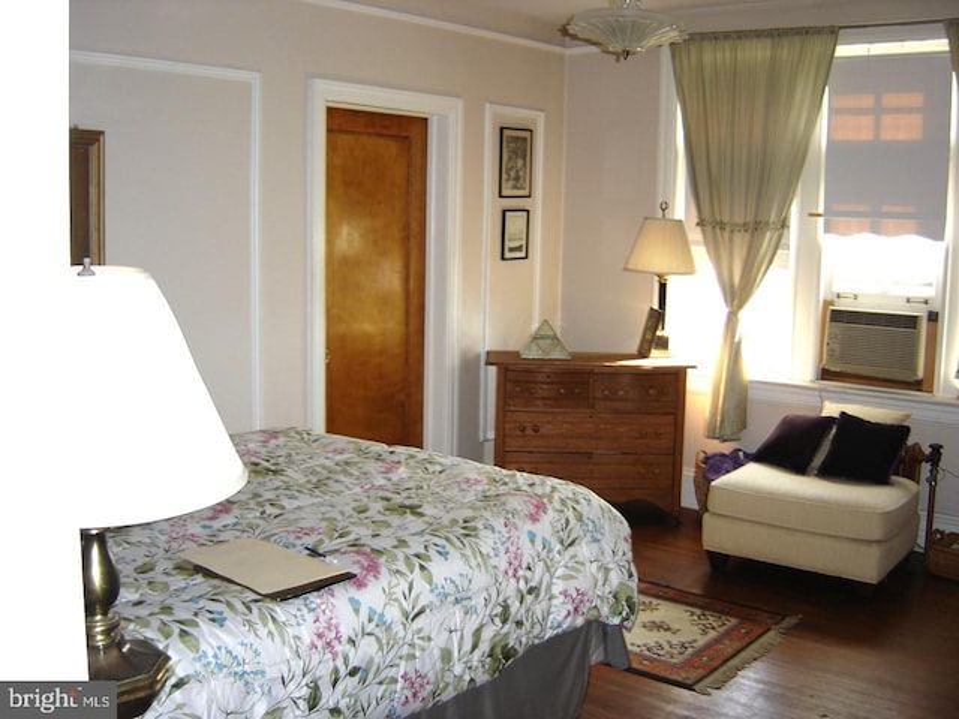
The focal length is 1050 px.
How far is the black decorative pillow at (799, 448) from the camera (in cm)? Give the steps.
Opposite edges: (751, 459), (836, 419)
True size ≈ 44.4 cm
Apparent size = sqrt((836 - 751)^2 + (459 - 419)^2) = 94 px
Depth = focal length * true size / apparent size = 1050 * 44.4 / 94 = 496.0 cm
